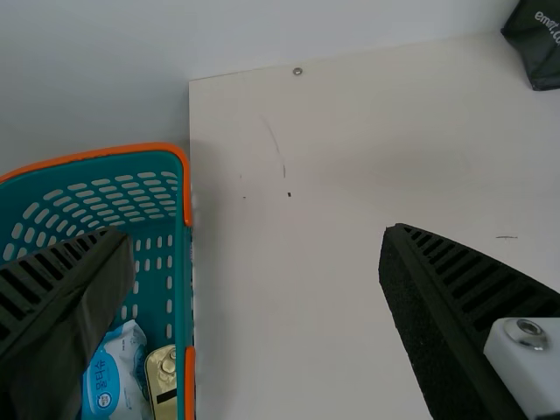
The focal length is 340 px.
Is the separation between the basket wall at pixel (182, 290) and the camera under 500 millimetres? yep
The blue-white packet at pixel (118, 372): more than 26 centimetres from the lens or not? yep
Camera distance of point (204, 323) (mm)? It's 381 millimetres away.
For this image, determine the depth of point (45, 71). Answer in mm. The depth is 476 millimetres.
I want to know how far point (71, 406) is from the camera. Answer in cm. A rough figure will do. That's 8 centimetres.
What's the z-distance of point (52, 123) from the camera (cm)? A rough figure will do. It's about 56 centimetres away.
